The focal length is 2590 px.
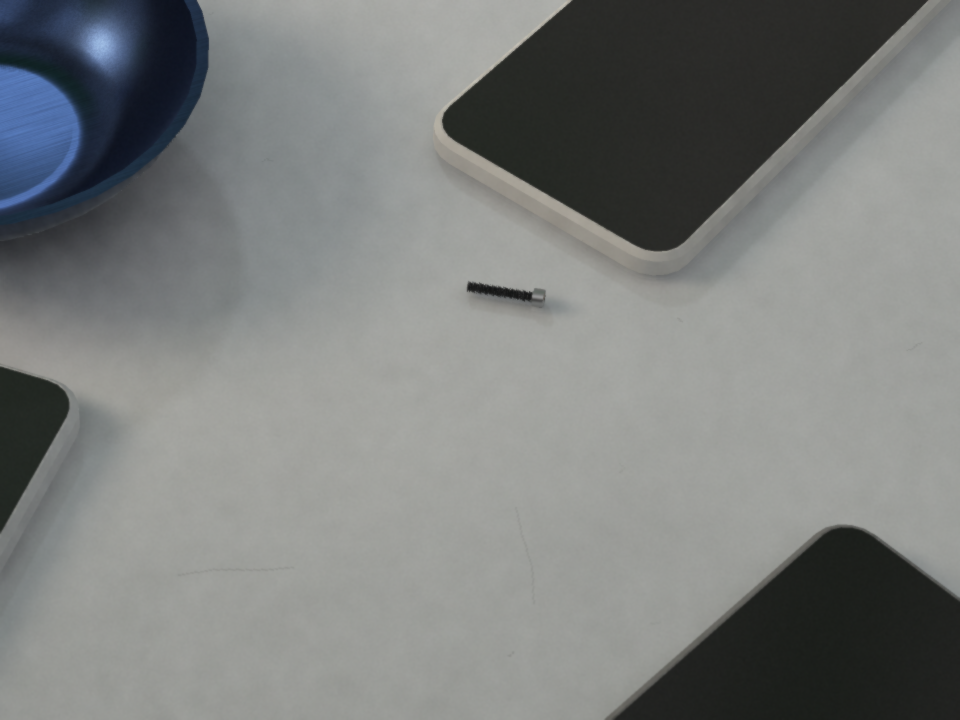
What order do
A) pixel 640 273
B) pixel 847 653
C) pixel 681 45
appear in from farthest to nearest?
pixel 681 45 → pixel 640 273 → pixel 847 653

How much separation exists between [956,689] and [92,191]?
0.746 feet

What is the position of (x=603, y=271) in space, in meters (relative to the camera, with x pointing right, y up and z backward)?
(0.031, 0.022, -0.642)

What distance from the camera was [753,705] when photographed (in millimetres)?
551

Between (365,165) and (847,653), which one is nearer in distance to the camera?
(847,653)

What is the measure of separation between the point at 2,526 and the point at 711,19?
24.4 centimetres

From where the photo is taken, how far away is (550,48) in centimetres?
68.2

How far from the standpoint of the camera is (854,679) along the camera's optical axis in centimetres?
55.7

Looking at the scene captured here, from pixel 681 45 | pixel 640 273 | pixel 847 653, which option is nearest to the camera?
pixel 847 653

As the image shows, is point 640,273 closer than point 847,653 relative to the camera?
No

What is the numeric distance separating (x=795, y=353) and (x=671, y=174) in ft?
0.195

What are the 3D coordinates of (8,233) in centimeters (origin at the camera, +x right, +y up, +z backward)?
(-11.0, 3.0, -60.3)

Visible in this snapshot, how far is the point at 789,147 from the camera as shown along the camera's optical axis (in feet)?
2.179

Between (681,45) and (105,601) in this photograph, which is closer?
(105,601)

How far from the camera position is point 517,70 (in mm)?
675

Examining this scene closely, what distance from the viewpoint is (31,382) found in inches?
23.50

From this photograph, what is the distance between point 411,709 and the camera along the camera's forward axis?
1.820 feet

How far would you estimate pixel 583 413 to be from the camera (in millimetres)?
612

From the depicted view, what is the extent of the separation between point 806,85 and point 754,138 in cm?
2.6

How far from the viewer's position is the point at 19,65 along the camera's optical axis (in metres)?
0.671

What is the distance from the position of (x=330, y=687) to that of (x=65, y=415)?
3.61 inches

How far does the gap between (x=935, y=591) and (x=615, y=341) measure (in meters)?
0.103

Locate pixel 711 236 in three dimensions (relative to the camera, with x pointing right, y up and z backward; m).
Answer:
(0.058, 0.031, -0.647)
